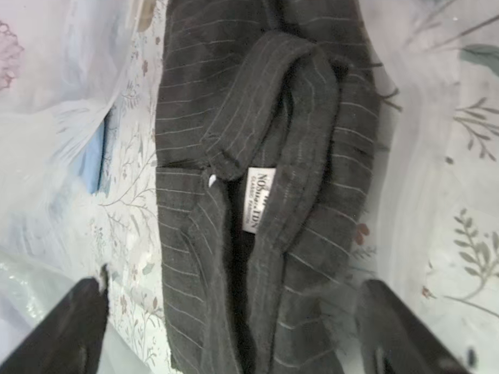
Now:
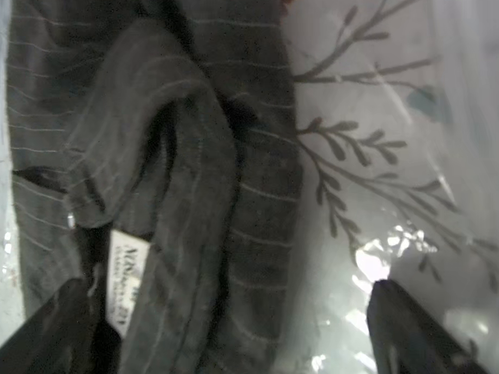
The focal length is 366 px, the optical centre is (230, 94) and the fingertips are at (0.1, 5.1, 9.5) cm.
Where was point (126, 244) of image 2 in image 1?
[259, 173]
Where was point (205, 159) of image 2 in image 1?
[317, 97]
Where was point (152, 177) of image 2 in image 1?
[278, 126]
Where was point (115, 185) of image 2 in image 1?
[249, 142]
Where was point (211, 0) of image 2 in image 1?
[319, 7]
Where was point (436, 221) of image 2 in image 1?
[485, 122]
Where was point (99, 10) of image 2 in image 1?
[239, 31]
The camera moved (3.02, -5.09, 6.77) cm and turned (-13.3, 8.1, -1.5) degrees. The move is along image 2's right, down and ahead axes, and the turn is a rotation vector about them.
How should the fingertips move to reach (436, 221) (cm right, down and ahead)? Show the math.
In image 1: (485, 122)
Lens distortion: small
Corrected for the turn = (485, 122) rotated by (13.3, -8.1, 1.5) degrees = (416, 43)
Disparity in y = 43 - 221 = -178 px
Pixels from centre = 43 - 94 = -51 px
Depth = (focal length · move down - pixels from centre · move ahead) / disparity = (366 · (-5.09) - (-51) · 6.77) / (-178) = (-1862.94 - (-345.27)) / (-178) = -1517.67 / (-178) = 8.5 cm
Right of the camera ≈ 4.8 cm
Down from the camera ≈ 2.8 cm
Offset = (right, down, depth) - fingertips = (4.8, 2.8, 8.5) - (0.1, 5.1, 9.5) = (4.7, -2.3, -1.0) cm
Between the fingers? no
